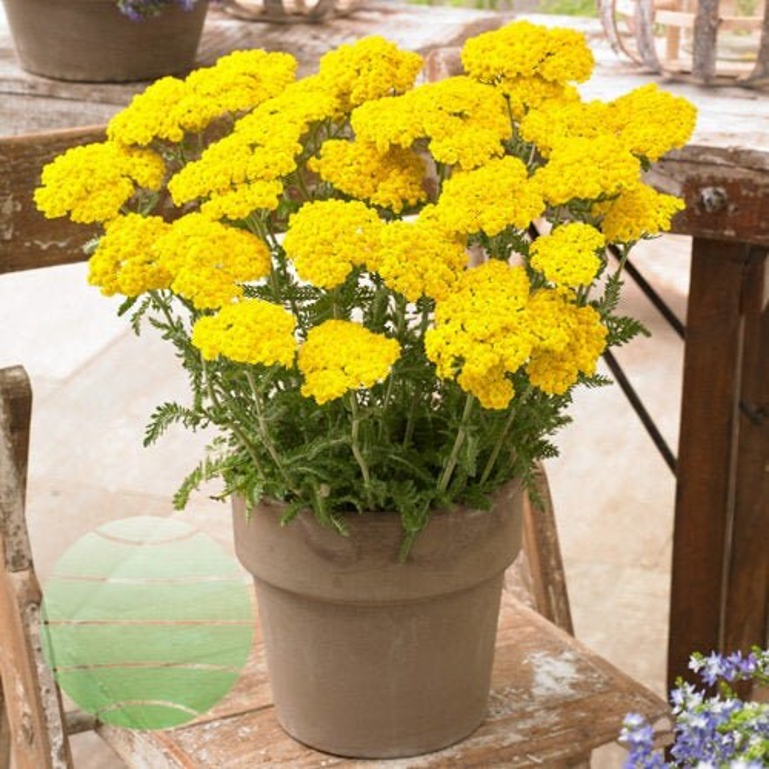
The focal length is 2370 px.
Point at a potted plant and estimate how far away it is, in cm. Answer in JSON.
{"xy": [376, 336], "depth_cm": 143.2}
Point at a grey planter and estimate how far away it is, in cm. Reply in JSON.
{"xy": [379, 623], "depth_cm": 156.5}
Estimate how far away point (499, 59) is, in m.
1.497
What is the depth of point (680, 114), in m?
1.499
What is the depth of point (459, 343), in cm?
139.1
